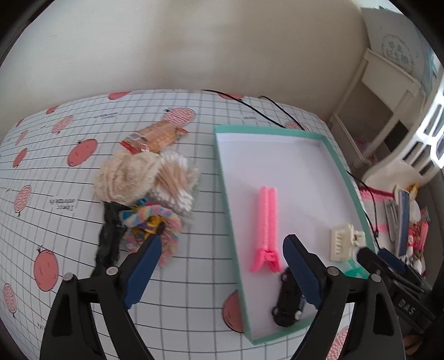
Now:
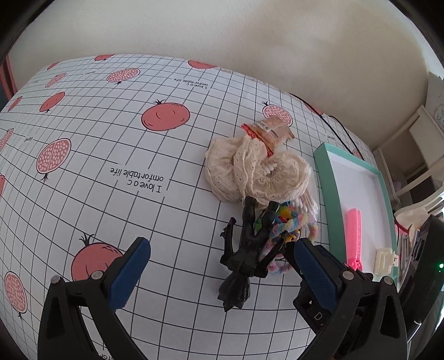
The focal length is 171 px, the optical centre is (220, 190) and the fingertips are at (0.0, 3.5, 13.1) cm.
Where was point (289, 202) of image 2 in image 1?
[144, 200]
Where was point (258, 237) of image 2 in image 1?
[109, 234]
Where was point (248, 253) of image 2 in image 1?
[104, 247]
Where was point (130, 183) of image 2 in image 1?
[58, 207]
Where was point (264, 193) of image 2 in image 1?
[122, 197]
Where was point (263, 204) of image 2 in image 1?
[127, 205]
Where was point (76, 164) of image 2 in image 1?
[33, 202]
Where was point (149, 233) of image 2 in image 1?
[66, 239]
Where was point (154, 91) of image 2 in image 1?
[78, 133]
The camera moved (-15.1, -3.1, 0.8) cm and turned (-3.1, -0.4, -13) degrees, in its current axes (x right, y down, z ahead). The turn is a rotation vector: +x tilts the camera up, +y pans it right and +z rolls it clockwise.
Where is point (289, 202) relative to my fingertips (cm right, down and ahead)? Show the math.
In image 1: (144, 200)
Lens distortion: too large to triangulate
Estimated depth ≈ 15.9 cm
Right of the camera ≈ 6.8 cm
Down from the camera ≈ 1.2 cm
From the fingertips = (right, down, depth) − fingertips = (6.8, 1.2, 15.9) − (0.0, 3.5, 13.1) = (6.8, -2.3, 2.8) cm
Between the fingers? no
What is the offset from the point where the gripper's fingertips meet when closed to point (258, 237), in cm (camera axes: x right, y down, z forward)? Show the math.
In image 1: (109, 234)
Lens distortion: too large to triangulate
Estimated depth ≈ 13.7 cm
Right of the camera ≈ 3.1 cm
Down from the camera ≈ 4.0 cm
From the fingertips = (right, down, depth) − fingertips = (3.1, 4.0, 13.7) − (0.0, 3.5, 13.1) = (3.1, 0.5, 0.6) cm
Between the fingers? maybe
